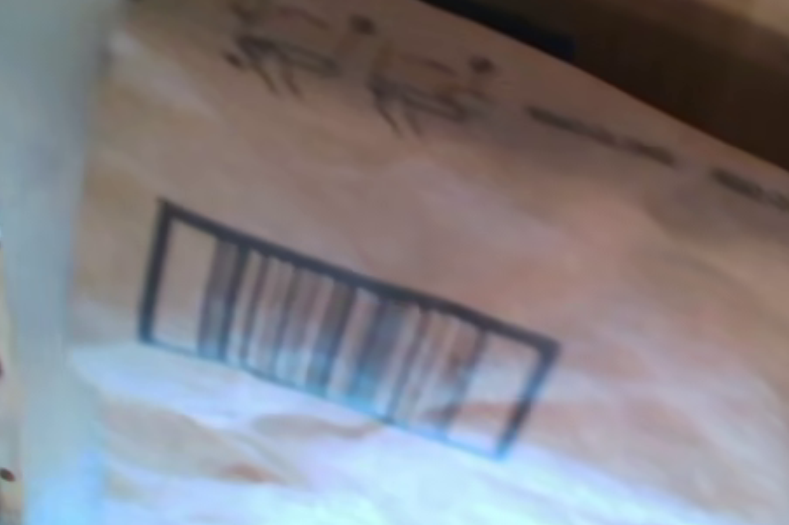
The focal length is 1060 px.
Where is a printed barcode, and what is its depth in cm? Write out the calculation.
Position in the image: (447, 374)
Opposite edges: (148, 269), (532, 405)
Size in the image = sqrt((532 - 148)^2 + (405 - 269)^2) = 407 px
Actual size: about 7.5 cm
Depth = focal length * actual size / size in the image = 1060 * 7.5 / 407 = 19.5 cm
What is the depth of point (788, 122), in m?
0.272
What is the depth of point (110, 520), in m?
0.308
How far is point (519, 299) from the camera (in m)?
0.186
